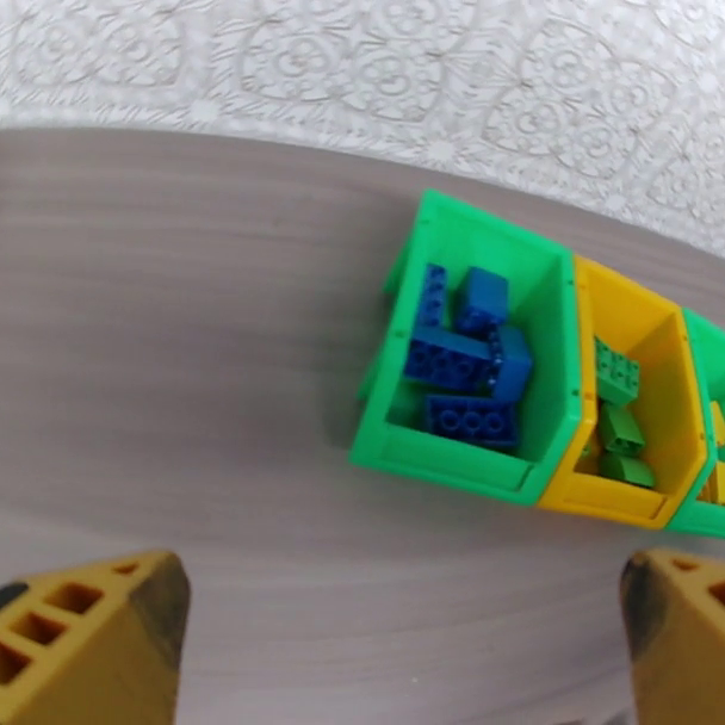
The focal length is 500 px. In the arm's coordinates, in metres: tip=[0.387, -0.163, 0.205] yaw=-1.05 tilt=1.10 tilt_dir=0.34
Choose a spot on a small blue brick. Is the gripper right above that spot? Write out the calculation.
Small blue brick: at (513, 360)
Where the gripper would land: (279, 615)
Offset right in the picture ~ 0.128 m
Offset up in the picture ~ 0.161 m
Picture right, in the arm's axes = (cos(yaw), sin(yaw)) = (cos(-1.05), sin(-1.05)) = (0.498, -0.867)
Picture up, in the arm's axes = (-sin(yaw), cos(yaw)) = (0.867, 0.498)
Move = offset right * picture right + offset up * picture up = 0.128 * (0.498, -0.867) + 0.161 * (0.867, 0.498) = (0.203, -0.031) m
Target = tip + move = (0.387, -0.163) + (0.203, -0.031) = (0.590, -0.194) m
Length of the move = sqrt(0.203**2 + (-0.031)**2) = 0.205 m
Lined up (within 0.02 m)? 0.205 >= 0.02, so no
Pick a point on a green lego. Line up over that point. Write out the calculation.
Green lego: at (618, 373)
Where the gripper would land: (279, 615)
Offset right in the picture ~ 0.221 m
Offset up in the picture ~ 0.167 m
Picture right, in the arm's axes = (cos(yaw), sin(yaw)) = (cos(-1.05), sin(-1.05)) = (0.498, -0.867)
Picture up, in the arm's axes = (-sin(yaw), cos(yaw)) = (0.867, 0.498)
Move = offset right * picture right + offset up * picture up = 0.221 * (0.498, -0.867) + 0.167 * (0.867, 0.498) = (0.255, -0.108) m
Target = tip + move = (0.387, -0.163) + (0.255, -0.108) = (0.642, -0.271) m
Length of the move = sqrt(0.255**2 + (-0.108)**2) = 0.277 m
Already lined up (within 0.02 m)? 0.277 >= 0.02, so no
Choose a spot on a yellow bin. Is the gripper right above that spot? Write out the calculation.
Yellow bin: at (629, 315)
Where the gripper would land: (279, 615)
Offset right in the picture ~ 0.248 m
Offset up in the picture ~ 0.225 m
Picture right, in the arm's axes = (cos(yaw), sin(yaw)) = (cos(-1.05), sin(-1.05)) = (0.498, -0.867)
Picture up, in the arm's axes = (-sin(yaw), cos(yaw)) = (0.867, 0.498)
Move = offset right * picture right + offset up * picture up = 0.248 * (0.498, -0.867) + 0.225 * (0.867, 0.498) = (0.319, -0.103) m
Target = tip + move = (0.387, -0.163) + (0.319, -0.103) = (0.706, -0.266) m
Length of the move = sqrt(0.319**2 + (-0.103)**2) = 0.335 m
Lined up (within 0.02 m)? 0.335 >= 0.02, so no
